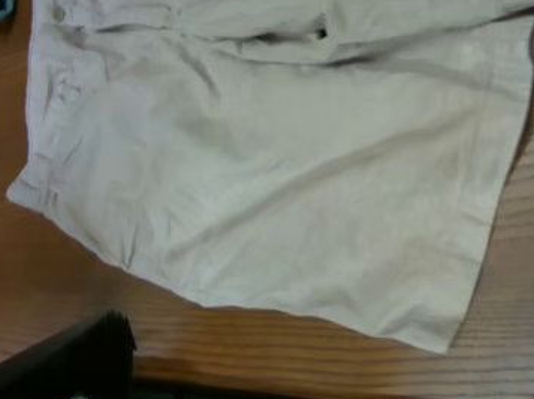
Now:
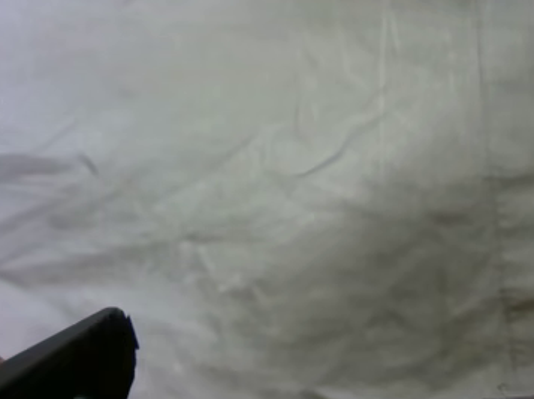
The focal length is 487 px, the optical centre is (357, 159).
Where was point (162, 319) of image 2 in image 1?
[289, 86]
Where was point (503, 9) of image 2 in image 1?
out of view
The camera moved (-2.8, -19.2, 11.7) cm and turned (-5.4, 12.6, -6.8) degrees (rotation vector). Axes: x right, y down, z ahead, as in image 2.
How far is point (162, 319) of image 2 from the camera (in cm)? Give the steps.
In image 1: (289, 86)
Lens distortion: small
With the camera's turn undone = (289, 86) rotated by (5.4, -12.6, 6.8) degrees = (185, 18)
Disparity in y = 18 - 319 = -301 px
Pixels from centre = 18 - 159 = -141 px
Depth = (focal length * move down - pixels from centre * move ahead) / disparity = (487 * (-19.2) - (-141) * 11.7) / (-301) = (-9350.4 - (-1649.7)) / (-301) = -7700.7 / (-301) = 25.6 cm
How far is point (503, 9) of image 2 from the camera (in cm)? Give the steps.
In image 1: out of view, so can't triangulate
Depth ≈ 20.4 cm
